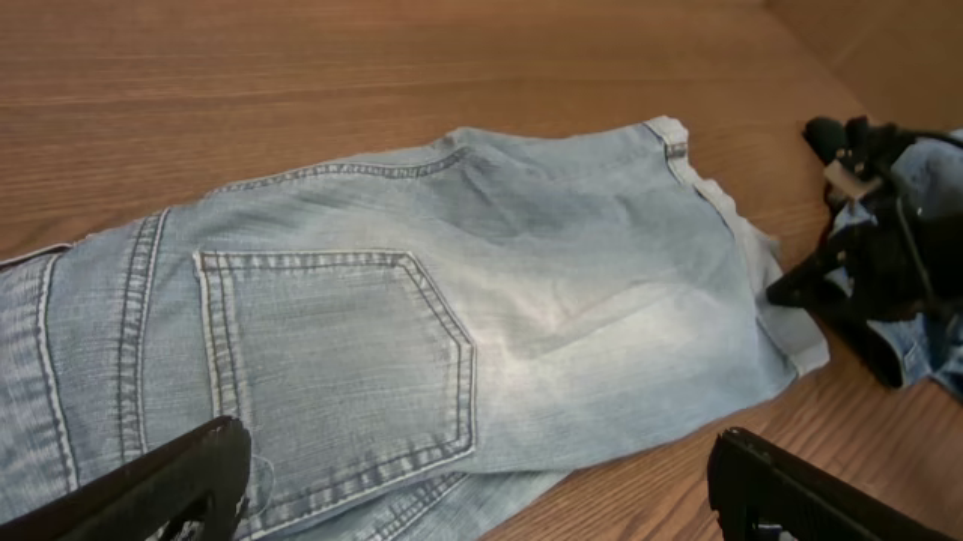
Looking at the stitched back pocket at (342,350), how wide is it? (in centimetres) Number only.

12.6

Check which of the stitched back pocket at (342,350) and the denim at (467,310) is farther from the camera.

denim

